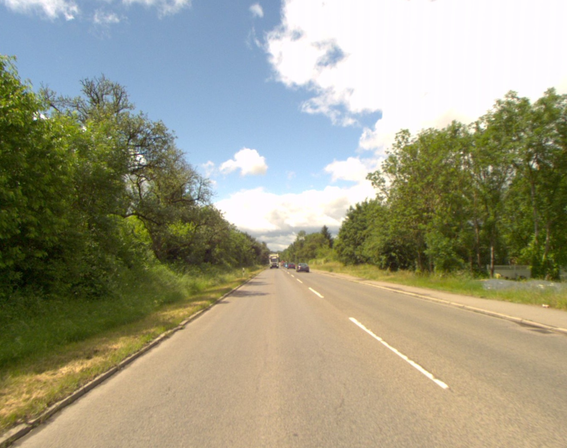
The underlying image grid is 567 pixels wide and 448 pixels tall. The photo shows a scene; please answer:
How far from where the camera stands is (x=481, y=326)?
10104 mm

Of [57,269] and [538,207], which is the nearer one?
[57,269]

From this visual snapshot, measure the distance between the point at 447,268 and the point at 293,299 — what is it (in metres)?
14.7

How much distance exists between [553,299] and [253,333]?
9893 millimetres

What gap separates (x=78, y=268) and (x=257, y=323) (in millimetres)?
7584

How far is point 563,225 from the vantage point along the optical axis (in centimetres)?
3302

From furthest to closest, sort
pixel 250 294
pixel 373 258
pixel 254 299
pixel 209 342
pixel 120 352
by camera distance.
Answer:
1. pixel 373 258
2. pixel 250 294
3. pixel 254 299
4. pixel 209 342
5. pixel 120 352

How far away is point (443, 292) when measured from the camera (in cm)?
1948

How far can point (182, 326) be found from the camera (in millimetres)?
9885

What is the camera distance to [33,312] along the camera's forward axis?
9.76 m

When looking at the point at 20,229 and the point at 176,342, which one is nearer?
the point at 176,342

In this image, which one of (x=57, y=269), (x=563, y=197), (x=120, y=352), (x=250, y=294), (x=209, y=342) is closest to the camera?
(x=120, y=352)

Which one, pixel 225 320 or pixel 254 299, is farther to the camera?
pixel 254 299

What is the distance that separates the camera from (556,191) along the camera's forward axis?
2781cm

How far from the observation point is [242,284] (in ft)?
88.4

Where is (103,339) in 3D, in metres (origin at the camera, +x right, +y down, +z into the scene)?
(-4.22, 2.71, 8.61)

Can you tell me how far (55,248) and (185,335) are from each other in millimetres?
5169

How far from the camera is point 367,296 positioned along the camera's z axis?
18.1 meters

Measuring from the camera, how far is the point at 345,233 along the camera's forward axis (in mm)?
57460

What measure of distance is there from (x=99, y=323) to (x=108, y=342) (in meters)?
1.22

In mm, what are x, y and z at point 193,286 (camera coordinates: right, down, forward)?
(-4875, 3395, 20252)

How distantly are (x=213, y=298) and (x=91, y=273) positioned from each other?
5028 mm

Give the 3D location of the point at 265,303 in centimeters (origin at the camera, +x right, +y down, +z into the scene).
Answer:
(-76, 324, 1525)
